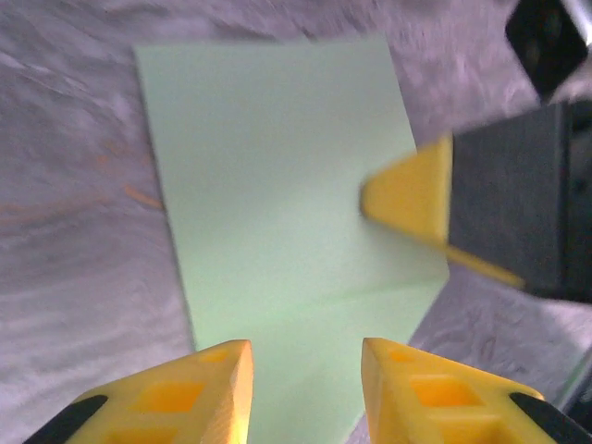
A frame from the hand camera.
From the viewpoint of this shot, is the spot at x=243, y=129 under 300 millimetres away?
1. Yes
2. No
1
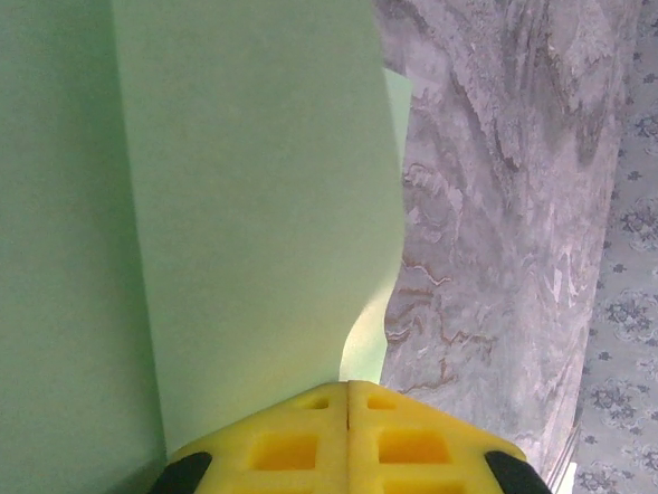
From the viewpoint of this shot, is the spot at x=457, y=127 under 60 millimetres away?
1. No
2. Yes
1
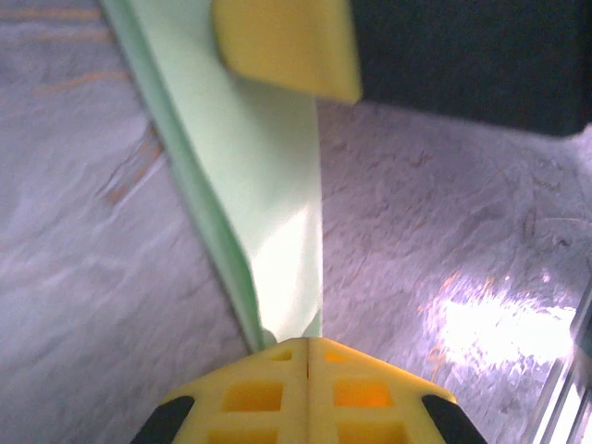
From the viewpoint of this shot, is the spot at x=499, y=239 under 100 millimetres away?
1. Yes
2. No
2
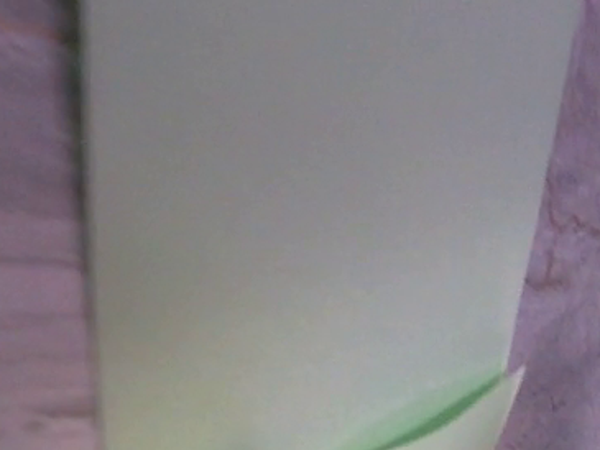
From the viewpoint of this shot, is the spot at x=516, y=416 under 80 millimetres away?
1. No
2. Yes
1
